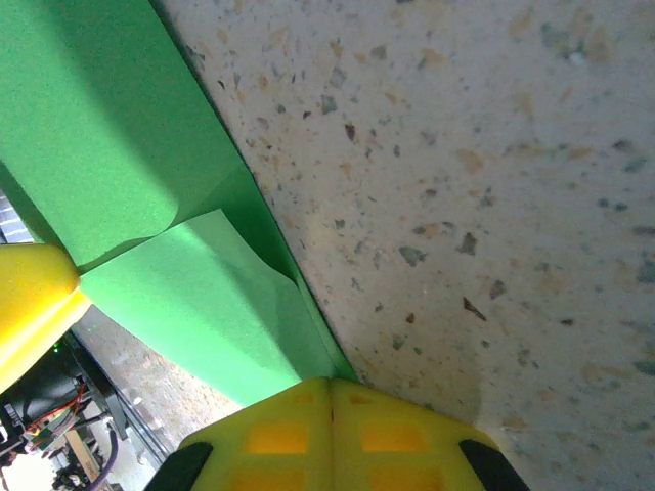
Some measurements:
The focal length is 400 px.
1. What's the camera depth reading for the surface at (128, 313), in cm? Roughly is fine.
12 cm.
2. How long would a straight line from the surface at (107, 197) to the surface at (274, 189) be, in cm? Roughly is fine.
Best guess: 6 cm.
3. depth check: the surface at (322, 289) vs the surface at (331, 90), which is farther
My answer is the surface at (322, 289).
4. Is the surface at (274, 189) in front of the surface at (107, 197), as seen from the camera?
Yes.
5. Tell me how far into the scene the surface at (163, 194) sits, measured from the camera. Report lengths in cm. Roughly is fine.
Approximately 10 cm.
6. The surface at (322, 289) and the surface at (212, 206): distance, in cm? Roughly is fine.
My estimate is 3 cm.
7. Need depth of the surface at (212, 206) from the camera. Report lengths in cm. Roughly is fine.
9 cm from the camera.
8. Compute the norm of the vector from the surface at (128, 313) to the surface at (163, 194). Report lengths in cm. Roughly is fine.
About 4 cm apart.
